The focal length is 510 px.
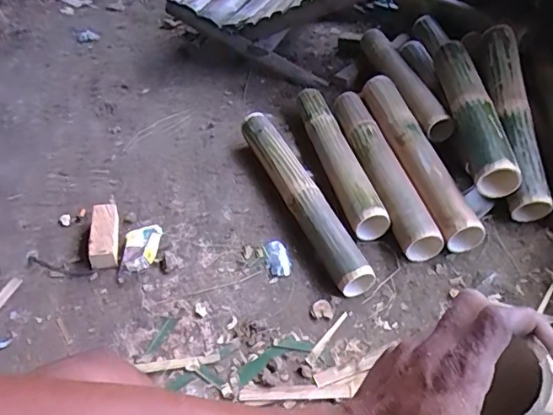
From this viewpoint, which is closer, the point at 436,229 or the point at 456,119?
the point at 436,229

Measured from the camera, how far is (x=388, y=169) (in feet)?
3.43

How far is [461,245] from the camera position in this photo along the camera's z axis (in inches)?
37.62

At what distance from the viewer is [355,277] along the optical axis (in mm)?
860

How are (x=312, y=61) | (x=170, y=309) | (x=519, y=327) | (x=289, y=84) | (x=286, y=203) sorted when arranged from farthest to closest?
(x=312, y=61) → (x=289, y=84) → (x=286, y=203) → (x=170, y=309) → (x=519, y=327)

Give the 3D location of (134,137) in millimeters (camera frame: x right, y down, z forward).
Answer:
(-361, -177, 1306)

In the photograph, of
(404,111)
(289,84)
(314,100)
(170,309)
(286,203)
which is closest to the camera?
(170,309)

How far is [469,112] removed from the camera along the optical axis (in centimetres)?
104.6

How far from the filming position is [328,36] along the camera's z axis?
5.979ft

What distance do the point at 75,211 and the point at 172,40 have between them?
1034 millimetres

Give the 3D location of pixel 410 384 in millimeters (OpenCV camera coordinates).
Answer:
(76, 100, 292)

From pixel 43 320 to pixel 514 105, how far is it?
40.22 inches

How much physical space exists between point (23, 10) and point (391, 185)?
6.924 feet

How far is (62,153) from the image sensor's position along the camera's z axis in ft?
4.19

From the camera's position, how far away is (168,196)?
110.6 cm

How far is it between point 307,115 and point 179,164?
33.1 cm

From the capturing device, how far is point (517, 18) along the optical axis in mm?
1434

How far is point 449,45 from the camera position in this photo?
1312mm

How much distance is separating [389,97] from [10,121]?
3.264ft

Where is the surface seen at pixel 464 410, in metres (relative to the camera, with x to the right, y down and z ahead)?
(0.099, 0.107, 0.270)

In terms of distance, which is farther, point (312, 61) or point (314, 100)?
point (312, 61)

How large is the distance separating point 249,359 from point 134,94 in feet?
3.30

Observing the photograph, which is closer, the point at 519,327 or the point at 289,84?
the point at 519,327
